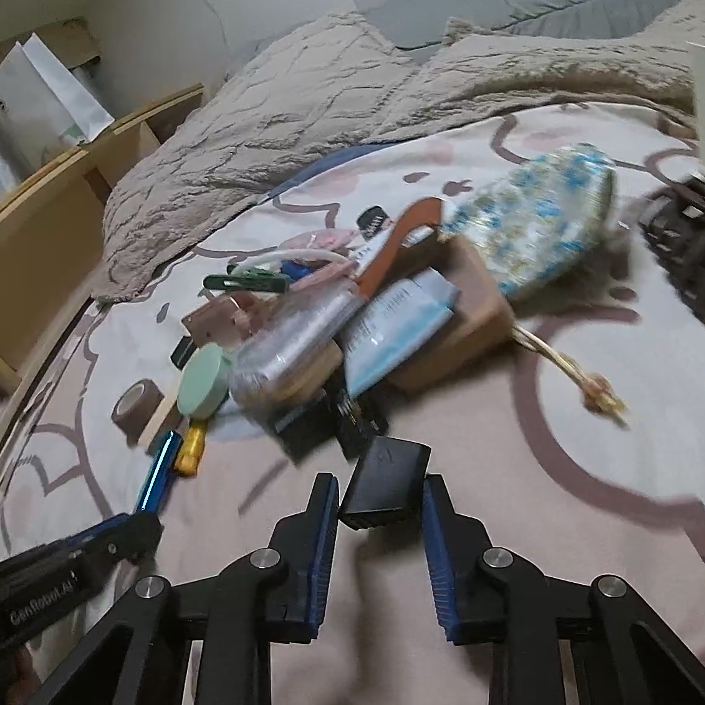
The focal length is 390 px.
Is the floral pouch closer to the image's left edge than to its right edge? No.
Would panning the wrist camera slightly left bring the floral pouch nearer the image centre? No.
